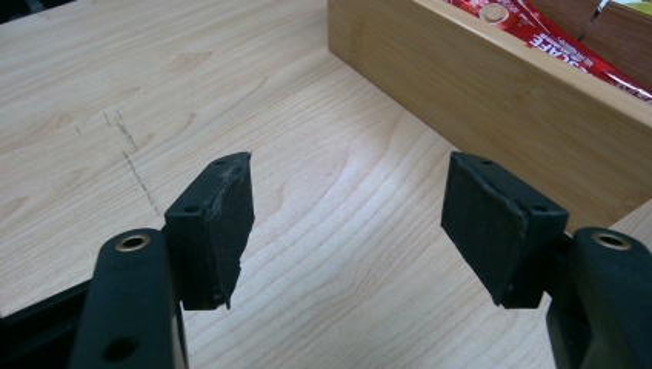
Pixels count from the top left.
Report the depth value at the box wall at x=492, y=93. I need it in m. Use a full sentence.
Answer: Along the camera's viewing axis, the box wall at x=492, y=93 is 0.176 m out.
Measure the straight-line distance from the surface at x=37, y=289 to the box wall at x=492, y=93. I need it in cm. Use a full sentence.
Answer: In the real scene, the surface at x=37, y=289 and the box wall at x=492, y=93 are separated by 26.1 cm, point to point.
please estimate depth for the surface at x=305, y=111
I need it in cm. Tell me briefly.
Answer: The surface at x=305, y=111 is at a depth of 24.4 cm.
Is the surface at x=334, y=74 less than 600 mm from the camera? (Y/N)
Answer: Y.
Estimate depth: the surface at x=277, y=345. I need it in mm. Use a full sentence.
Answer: The camera is separated from the surface at x=277, y=345 by 156 mm.
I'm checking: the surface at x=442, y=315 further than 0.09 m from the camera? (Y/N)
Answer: Y.
